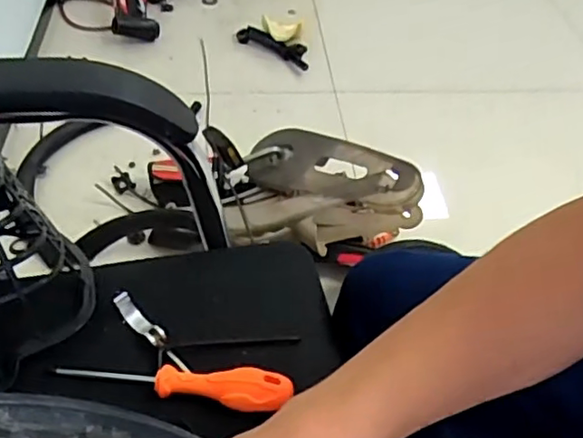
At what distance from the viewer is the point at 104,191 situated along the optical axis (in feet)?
4.042

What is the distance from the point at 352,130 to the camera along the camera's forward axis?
65.57 inches

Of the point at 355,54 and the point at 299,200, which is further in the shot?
the point at 355,54

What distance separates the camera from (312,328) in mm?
544

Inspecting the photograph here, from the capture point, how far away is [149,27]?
1.635 meters

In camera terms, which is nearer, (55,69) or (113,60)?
(55,69)

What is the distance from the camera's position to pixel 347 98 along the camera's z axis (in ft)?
5.081

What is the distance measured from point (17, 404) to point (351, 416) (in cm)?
25.2

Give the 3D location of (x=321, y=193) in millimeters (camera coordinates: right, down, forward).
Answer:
(52, -44, 1044)

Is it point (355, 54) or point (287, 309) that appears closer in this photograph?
point (287, 309)

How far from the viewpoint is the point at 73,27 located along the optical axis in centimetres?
168.6

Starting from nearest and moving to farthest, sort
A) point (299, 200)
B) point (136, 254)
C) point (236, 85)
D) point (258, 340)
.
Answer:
point (258, 340), point (299, 200), point (136, 254), point (236, 85)

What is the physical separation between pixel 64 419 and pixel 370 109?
130.8 cm

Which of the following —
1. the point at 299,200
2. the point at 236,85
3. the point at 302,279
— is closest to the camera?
the point at 302,279

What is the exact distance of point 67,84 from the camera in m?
0.434

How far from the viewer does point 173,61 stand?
64.34 inches

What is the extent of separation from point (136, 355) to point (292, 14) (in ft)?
4.703

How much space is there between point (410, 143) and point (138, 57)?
0.786 m

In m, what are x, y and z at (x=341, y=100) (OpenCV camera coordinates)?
(0.128, -0.301, 1.550)

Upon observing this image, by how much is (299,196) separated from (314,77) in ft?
1.949

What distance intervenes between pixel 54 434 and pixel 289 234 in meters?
0.684

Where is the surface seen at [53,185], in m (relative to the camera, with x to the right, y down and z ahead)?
(-0.494, -0.069, 1.267)

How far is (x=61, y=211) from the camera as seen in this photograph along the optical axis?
4.163 ft
